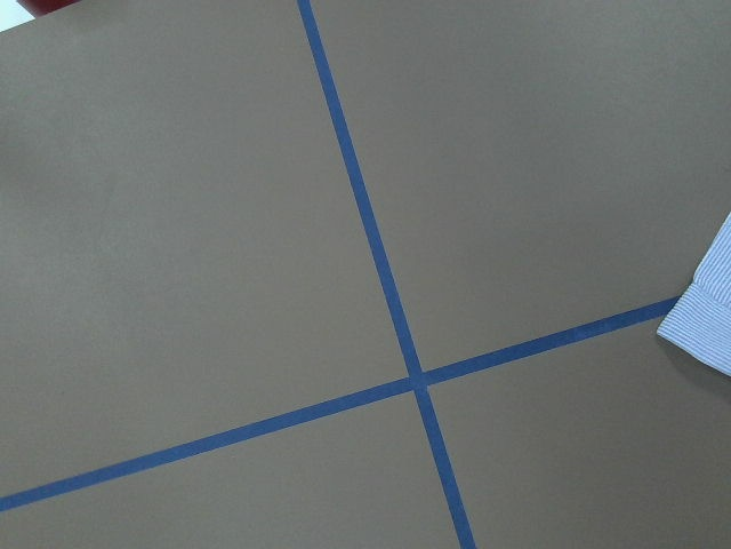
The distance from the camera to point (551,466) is 14.2 inches.
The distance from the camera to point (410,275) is 15.5 inches.
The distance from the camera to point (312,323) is 15.6 inches.
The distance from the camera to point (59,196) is 17.3 inches.
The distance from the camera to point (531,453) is 14.3 inches.
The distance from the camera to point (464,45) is 16.5 inches.
